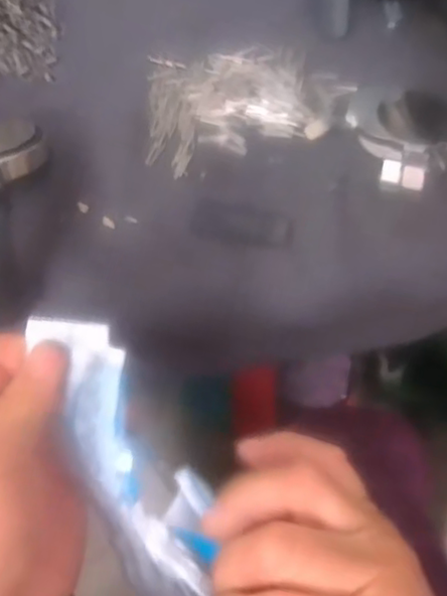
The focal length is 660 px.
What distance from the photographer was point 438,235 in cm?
41.0

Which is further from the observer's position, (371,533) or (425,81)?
(425,81)

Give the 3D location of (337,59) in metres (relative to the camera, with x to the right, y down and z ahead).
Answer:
(0.083, -0.174, 0.478)

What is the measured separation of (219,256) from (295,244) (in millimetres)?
47

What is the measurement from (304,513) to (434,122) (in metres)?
0.32

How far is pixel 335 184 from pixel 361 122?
57mm

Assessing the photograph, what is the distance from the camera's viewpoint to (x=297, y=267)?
0.40 m

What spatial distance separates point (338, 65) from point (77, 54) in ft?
0.62

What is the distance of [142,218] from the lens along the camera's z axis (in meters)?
0.41

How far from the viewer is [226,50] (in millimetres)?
478

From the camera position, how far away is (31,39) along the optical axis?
18.35 inches

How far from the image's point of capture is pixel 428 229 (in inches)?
16.17

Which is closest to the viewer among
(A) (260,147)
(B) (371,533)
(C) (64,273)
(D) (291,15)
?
(B) (371,533)

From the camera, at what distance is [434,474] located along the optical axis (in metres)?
0.84

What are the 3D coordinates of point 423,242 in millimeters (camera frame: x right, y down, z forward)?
(123, -35, 407)

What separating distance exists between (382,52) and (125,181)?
0.715 ft

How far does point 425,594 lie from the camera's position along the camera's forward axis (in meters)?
0.23

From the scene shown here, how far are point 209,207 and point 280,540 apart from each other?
240 mm

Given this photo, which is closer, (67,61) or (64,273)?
(64,273)

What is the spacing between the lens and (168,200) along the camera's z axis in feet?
1.37

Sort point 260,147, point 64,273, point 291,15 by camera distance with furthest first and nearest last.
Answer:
point 291,15
point 260,147
point 64,273

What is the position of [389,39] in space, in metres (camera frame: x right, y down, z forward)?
(0.123, -0.193, 0.489)

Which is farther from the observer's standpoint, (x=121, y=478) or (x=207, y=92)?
(x=207, y=92)
